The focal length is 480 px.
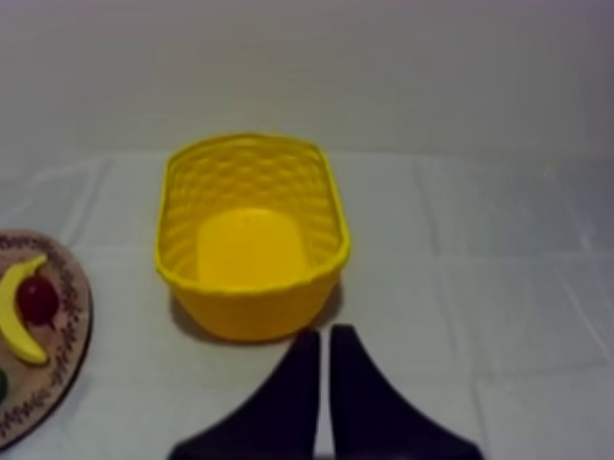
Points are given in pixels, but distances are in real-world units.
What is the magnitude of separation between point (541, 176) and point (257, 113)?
445 mm

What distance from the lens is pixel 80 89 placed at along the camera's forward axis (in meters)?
0.609

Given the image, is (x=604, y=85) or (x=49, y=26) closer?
(x=49, y=26)

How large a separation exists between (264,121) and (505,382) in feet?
1.535

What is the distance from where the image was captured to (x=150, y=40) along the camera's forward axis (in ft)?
1.873

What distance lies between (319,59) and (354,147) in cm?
15.1

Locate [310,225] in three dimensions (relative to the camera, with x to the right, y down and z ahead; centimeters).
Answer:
(0.4, -0.5, 55.3)

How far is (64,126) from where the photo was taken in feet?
2.126

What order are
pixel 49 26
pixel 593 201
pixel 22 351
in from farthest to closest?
pixel 593 201, pixel 49 26, pixel 22 351

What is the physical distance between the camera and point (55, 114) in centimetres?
63.2

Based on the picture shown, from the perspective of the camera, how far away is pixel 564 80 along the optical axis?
62.0 centimetres

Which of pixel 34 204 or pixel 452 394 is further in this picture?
pixel 34 204

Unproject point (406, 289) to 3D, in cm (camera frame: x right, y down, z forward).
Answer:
(11.0, 6.6, 52.2)

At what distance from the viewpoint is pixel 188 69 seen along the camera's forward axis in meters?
0.605

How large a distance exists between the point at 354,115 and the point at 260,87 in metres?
0.140

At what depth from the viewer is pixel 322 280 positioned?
408mm

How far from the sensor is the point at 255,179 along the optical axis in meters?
0.570

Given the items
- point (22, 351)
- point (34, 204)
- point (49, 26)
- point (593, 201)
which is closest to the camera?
point (22, 351)

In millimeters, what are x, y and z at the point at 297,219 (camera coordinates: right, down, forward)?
(-12, -13, 578)

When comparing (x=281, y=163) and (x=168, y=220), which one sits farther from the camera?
(x=281, y=163)

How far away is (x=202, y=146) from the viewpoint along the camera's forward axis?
0.523 metres

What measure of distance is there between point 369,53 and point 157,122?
316 mm

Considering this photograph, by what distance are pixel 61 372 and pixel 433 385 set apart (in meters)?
0.367
